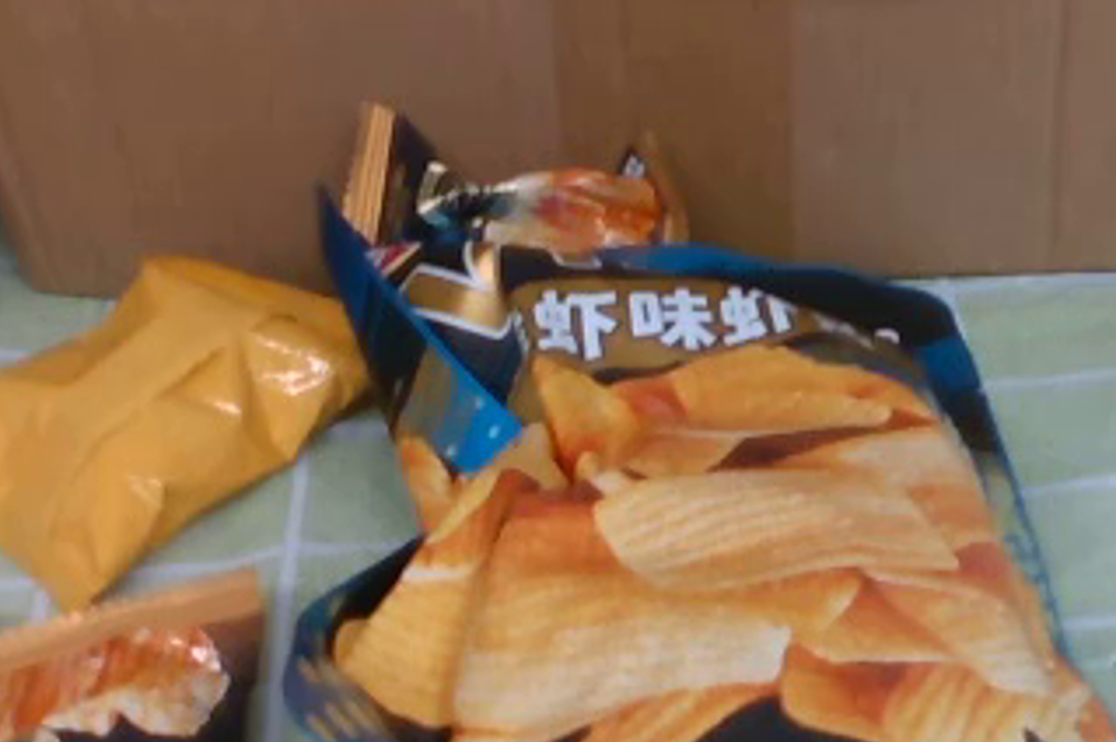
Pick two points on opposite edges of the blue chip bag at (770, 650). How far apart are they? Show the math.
Real size ≈ 12.1 cm
Edges: (309, 610), (1079, 678)
Size in the image = sqrt((1079 - 309)^2 + (678 - 610)^2) = 773 px
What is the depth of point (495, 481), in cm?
33.4
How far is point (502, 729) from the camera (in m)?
0.29
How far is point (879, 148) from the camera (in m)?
0.47
